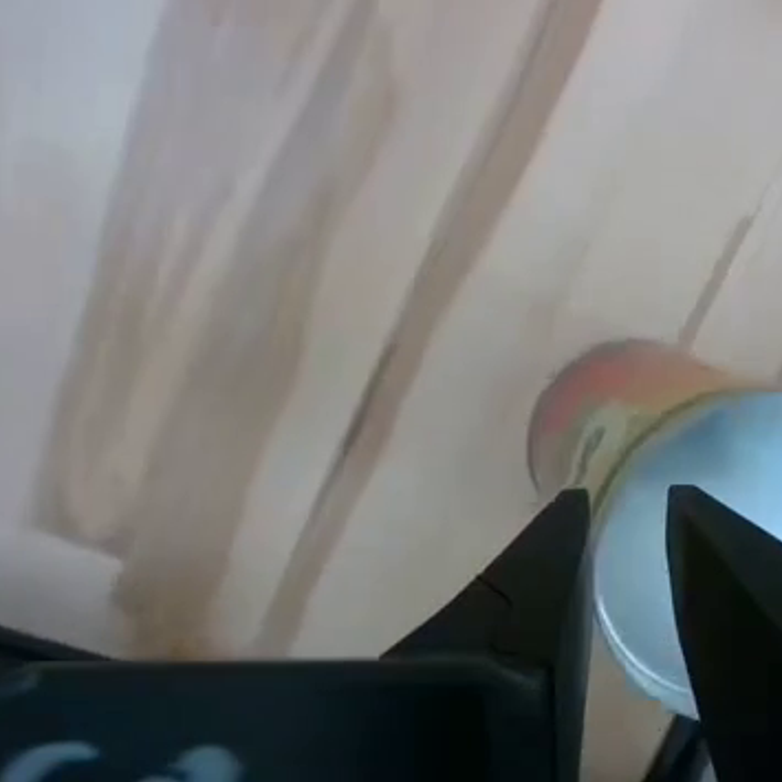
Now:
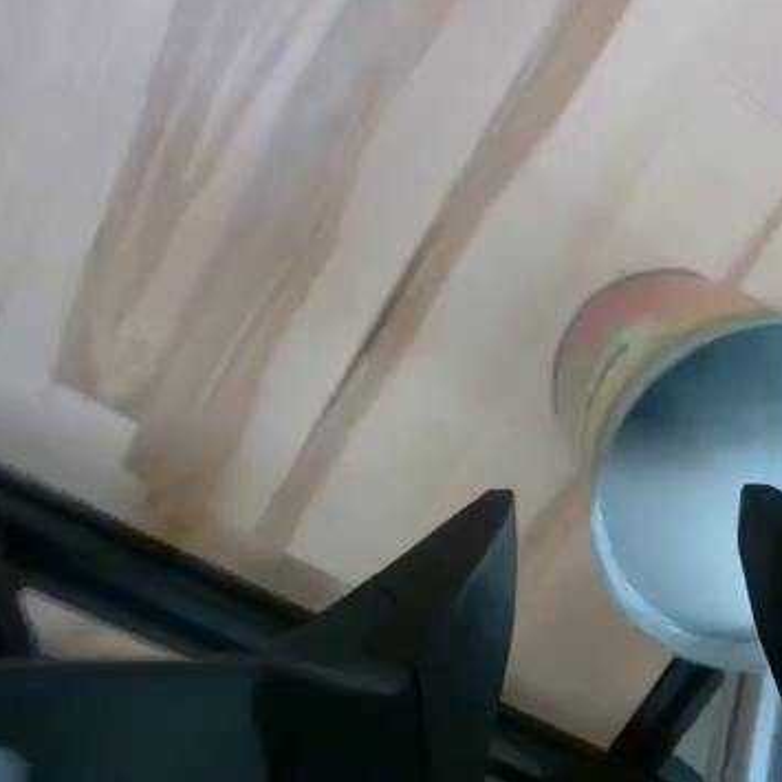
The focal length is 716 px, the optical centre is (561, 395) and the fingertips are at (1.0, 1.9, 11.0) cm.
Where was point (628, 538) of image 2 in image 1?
[630, 619]
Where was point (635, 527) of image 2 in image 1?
[634, 608]
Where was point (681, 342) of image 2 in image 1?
[654, 426]
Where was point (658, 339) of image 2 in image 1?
[632, 423]
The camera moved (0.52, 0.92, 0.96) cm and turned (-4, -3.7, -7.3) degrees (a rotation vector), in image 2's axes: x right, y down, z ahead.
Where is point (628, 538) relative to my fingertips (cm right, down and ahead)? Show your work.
Match in image 1: (630, 619)
Lens distortion: small
With the camera's turn undone = (630, 619) rotated by (4, 3.7, 7.3) degrees = (649, 576)
Disparity in y = 576 − 538 = 38 px
Pixels from centre = 576 − 395 = 181 px
Depth = (focal length × move down − pixels from centre × move ahead) / disparity = (716 × 0.92 − 181 × 0.96) / 38 = (658.72 − 173.76) / 38 = 484.96 / 38 = 12.8 cm
Right of the camera = (x − centre x) × depth / focal length = (628 − 561) × 12.8 / 716 = 1.2 cm
Down from the camera = (y − centre y) × depth / focal length = (538 − 395) × 12.8 / 716 = 2.6 cm
Offset = (right, down, depth) − fingertips = (1.2, 2.6, 12.8) − (1.0, 1.9, 11.0) = (0.2, 0.7, 1.8) cm
Is that point where the fingertips would close? no
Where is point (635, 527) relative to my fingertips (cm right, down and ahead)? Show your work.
Match in image 1: (634, 608)
Lens distortion: small
With the camera's turn undone = (634, 608) rotated by (4, 3.7, 7.3) degrees = (655, 566)
Disparity in y = 566 − 527 = 39 px
Pixels from centre = 566 − 395 = 171 px
Depth = (focal length × move down − pixels from centre × move ahead) / disparity = (716 × 0.92 − 171 × 0.96) / 39 = (658.72 − 164.16) / 39 = 494.56 / 39 = 12.7 cm
Right of the camera = (x − centre x) × depth / focal length = (635 − 561) × 12.7 / 716 = 1.3 cm
Down from the camera = (y − centre y) × depth / focal length = (527 − 395) × 12.7 / 716 = 2.3 cm
Offset = (right, down, depth) − fingertips = (1.3, 2.3, 12.7) − (1.0, 1.9, 11.0) = (0.3, 0.4, 1.7) cm
Is that point where the fingertips would close? maybe
